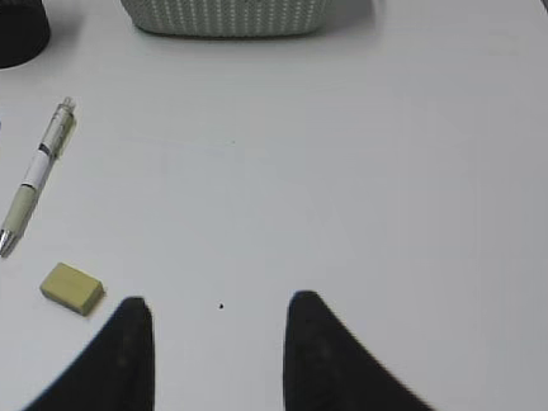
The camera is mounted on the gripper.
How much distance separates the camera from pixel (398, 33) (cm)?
About 54.0 cm.

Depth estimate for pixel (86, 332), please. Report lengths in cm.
About 36.0 cm.

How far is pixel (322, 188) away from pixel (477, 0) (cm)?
I'd say 26.1 cm.

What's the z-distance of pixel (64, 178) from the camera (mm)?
Depth: 433 mm.

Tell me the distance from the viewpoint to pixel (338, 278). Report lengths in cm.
About 38.8 cm.

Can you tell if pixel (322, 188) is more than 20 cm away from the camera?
Yes

